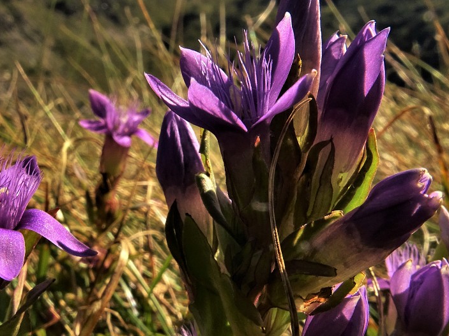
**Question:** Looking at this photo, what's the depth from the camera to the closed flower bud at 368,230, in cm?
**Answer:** 8.2 centimetres.

